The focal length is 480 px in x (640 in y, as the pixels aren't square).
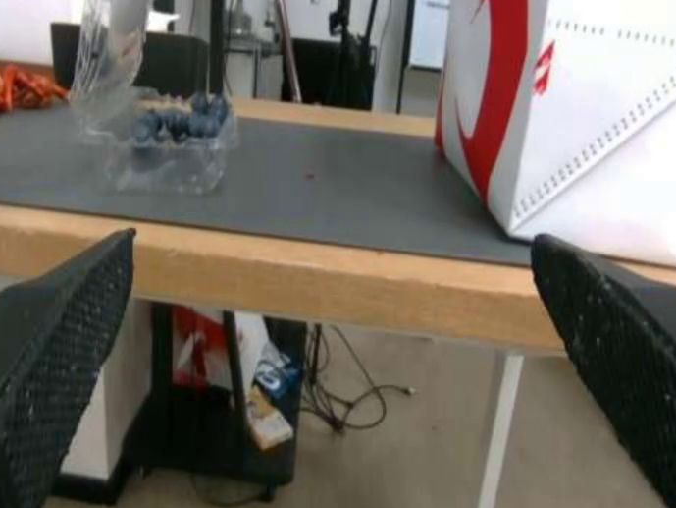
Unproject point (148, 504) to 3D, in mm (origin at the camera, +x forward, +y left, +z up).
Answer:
(1112, 453, -448)

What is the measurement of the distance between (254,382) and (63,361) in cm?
132.7

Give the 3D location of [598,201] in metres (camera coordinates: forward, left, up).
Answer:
(0.293, -0.152, 0.023)

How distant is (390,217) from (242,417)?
1007 mm

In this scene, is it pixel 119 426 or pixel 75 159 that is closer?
pixel 75 159

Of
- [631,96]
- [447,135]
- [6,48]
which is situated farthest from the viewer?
[6,48]

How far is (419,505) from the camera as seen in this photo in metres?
1.252

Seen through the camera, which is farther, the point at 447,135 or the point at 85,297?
the point at 447,135

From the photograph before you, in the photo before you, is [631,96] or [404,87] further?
[404,87]

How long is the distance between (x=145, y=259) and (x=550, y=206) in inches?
9.20

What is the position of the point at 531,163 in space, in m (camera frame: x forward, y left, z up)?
(0.288, -0.112, 0.040)

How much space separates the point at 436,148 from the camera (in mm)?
576

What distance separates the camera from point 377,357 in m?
1.774

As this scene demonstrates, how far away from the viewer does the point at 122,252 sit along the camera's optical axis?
0.358 feet

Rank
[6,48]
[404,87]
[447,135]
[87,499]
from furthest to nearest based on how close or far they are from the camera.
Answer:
[404,87], [87,499], [6,48], [447,135]

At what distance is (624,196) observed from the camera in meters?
0.292

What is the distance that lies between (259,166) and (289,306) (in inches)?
6.95

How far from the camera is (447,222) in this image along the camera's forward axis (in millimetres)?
326

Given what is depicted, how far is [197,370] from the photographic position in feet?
4.412

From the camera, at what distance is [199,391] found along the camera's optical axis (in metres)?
1.341

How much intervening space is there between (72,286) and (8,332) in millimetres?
14

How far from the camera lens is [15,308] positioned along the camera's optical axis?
0.081m

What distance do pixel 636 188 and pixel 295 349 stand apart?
1.327 m
